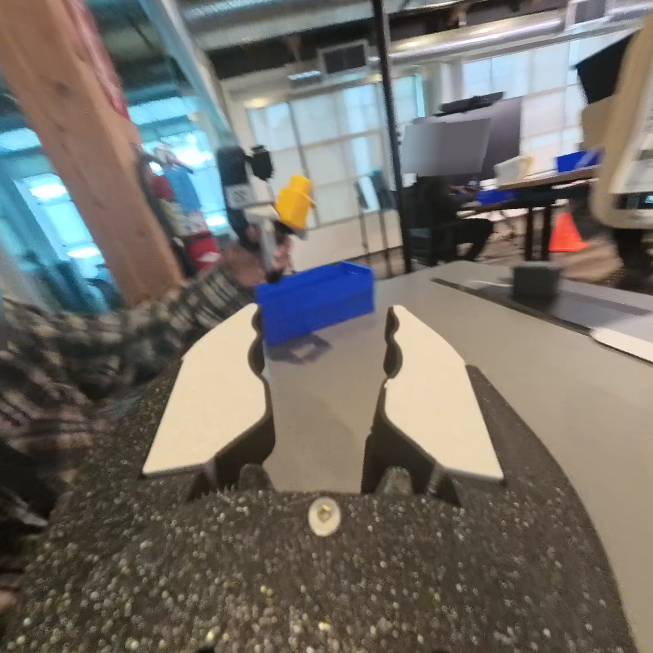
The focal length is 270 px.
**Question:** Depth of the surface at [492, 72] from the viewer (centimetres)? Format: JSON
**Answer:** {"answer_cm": 469.1}

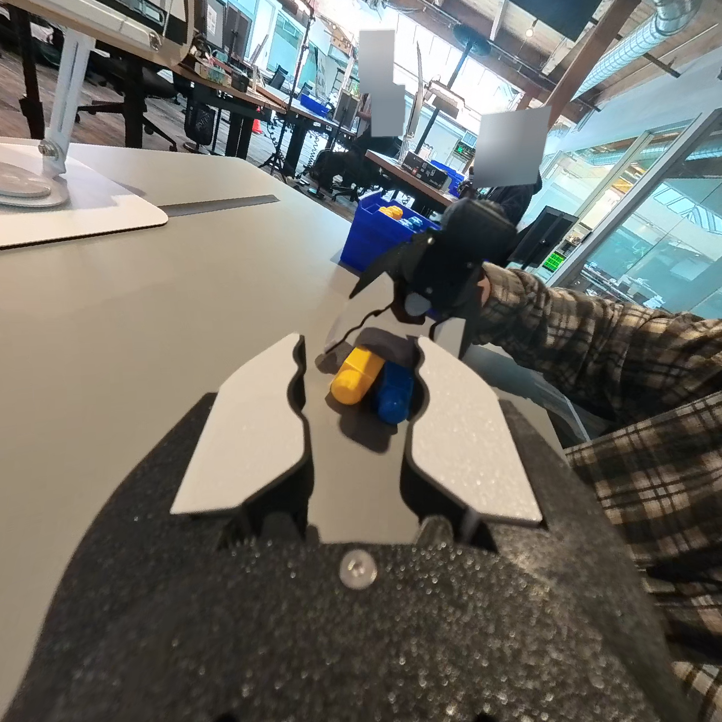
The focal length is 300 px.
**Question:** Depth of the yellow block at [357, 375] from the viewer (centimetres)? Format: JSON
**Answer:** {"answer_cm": 26.3}

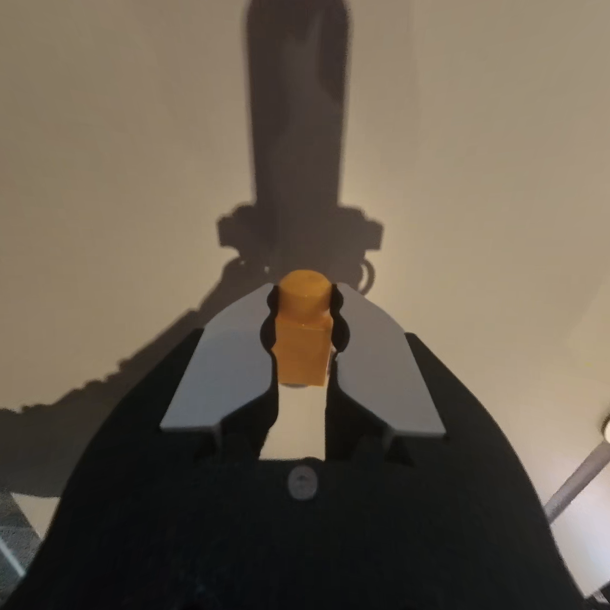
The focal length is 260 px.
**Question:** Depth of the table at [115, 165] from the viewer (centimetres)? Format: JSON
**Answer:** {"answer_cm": 14.3}

